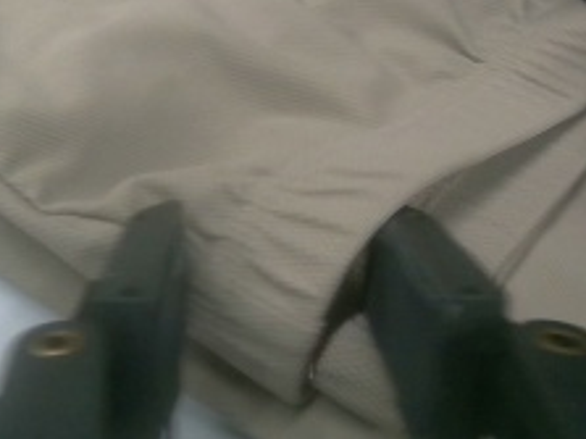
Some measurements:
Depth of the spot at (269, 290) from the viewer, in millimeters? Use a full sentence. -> The range from the camera to the spot at (269, 290) is 91mm.
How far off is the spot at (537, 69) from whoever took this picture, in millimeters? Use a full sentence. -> The camera is separated from the spot at (537, 69) by 130mm.
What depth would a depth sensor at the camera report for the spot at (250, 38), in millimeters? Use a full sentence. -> The estimated depth of the spot at (250, 38) from the camera is 141mm.
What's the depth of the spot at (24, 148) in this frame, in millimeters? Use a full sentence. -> From the look of it, the spot at (24, 148) is 111mm from the camera.
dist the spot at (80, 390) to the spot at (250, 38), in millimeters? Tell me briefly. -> Straight-line distance, the spot at (80, 390) to the spot at (250, 38): 105mm.
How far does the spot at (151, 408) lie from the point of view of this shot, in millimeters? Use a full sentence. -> The estimated depth of the spot at (151, 408) from the camera is 72mm.
